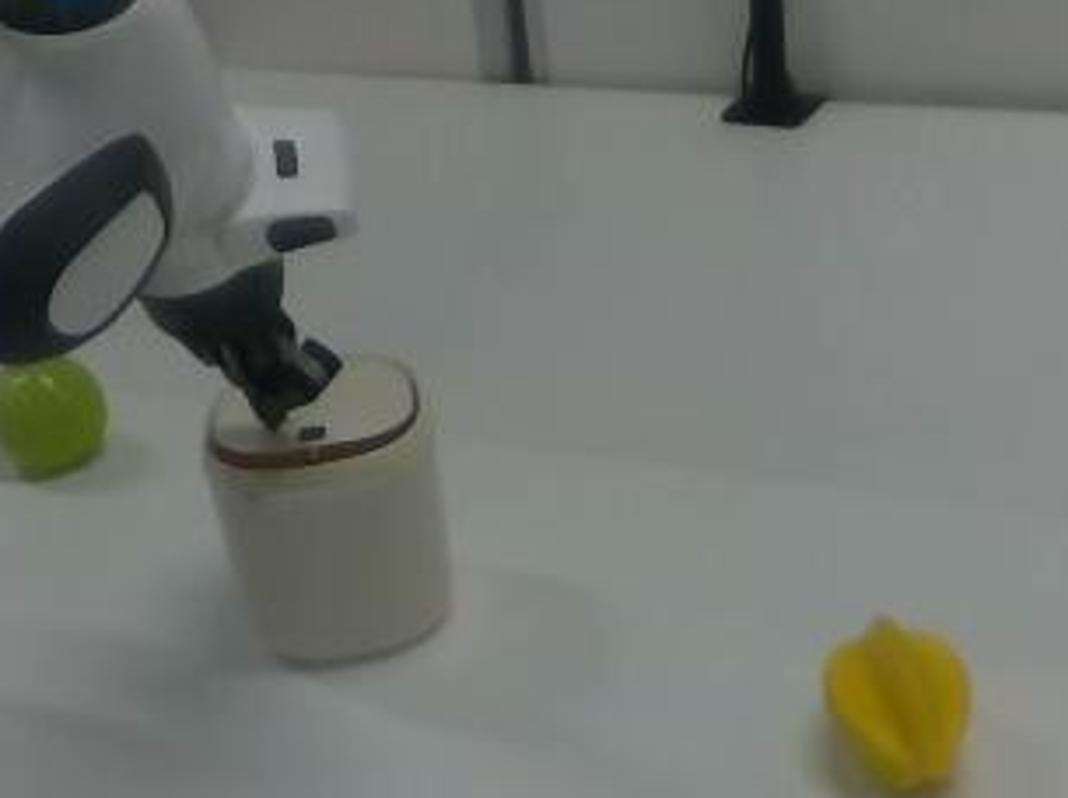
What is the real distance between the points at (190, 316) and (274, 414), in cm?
14.7
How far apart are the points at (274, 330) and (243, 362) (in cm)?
3.6
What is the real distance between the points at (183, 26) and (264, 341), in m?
0.209
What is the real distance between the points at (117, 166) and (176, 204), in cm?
6.8
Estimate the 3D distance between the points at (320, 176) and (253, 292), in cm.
7.7
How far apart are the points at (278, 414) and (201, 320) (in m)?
0.138
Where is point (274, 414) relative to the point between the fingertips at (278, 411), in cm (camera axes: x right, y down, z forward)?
0.0, 0.3, -1.6
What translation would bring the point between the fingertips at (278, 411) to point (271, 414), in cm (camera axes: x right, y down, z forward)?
-0.2, 0.3, -1.6
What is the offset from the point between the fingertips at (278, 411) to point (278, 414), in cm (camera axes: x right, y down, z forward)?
0.2, 0.3, -2.0
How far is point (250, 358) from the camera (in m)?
1.101
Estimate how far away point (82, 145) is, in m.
0.878
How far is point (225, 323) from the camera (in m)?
1.045
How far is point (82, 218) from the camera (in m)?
0.877
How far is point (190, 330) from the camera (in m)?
1.048
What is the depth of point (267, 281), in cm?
104.8
